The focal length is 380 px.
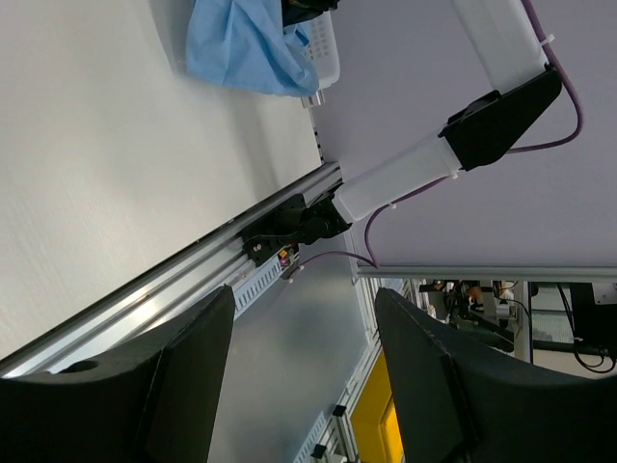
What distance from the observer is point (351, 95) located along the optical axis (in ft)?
2.73

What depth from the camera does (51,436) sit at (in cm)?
5.0

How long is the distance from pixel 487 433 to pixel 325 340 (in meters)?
0.79

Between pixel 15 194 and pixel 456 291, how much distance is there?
51.67 inches

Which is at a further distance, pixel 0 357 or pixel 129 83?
pixel 129 83

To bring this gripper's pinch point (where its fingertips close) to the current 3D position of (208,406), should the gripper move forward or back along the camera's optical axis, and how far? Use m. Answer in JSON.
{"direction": "back", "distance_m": 0.036}

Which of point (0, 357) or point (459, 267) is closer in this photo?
point (0, 357)

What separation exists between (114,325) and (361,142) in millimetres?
653

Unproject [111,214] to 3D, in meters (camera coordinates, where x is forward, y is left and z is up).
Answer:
(0.414, 0.220, 0.023)

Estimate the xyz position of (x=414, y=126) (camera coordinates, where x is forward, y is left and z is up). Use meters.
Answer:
(0.803, -0.223, 0.232)

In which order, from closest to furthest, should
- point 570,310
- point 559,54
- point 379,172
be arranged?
point 379,172 → point 559,54 → point 570,310

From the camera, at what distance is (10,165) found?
333mm

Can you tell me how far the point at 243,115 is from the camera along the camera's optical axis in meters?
0.62

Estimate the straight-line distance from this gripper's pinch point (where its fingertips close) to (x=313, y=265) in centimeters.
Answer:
64.8

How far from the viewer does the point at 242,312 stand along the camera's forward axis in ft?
1.94

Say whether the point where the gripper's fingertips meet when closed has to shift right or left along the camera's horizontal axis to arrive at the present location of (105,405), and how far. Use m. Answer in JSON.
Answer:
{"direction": "left", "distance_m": 0.029}

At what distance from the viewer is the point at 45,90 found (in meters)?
0.36

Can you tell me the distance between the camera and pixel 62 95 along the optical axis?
373 millimetres

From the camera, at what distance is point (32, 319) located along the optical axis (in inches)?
13.49

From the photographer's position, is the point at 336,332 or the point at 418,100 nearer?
the point at 418,100

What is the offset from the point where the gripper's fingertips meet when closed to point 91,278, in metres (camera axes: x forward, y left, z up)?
(0.242, 0.228, -0.026)

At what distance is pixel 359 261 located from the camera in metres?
0.98

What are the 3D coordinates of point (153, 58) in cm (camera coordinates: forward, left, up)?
(47.0, 19.7, 22.3)

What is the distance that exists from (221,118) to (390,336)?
0.52 m

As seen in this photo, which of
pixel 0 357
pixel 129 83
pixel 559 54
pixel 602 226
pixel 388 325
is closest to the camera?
pixel 388 325

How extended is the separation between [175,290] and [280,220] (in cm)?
23.3

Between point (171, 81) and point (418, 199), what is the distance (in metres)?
0.59
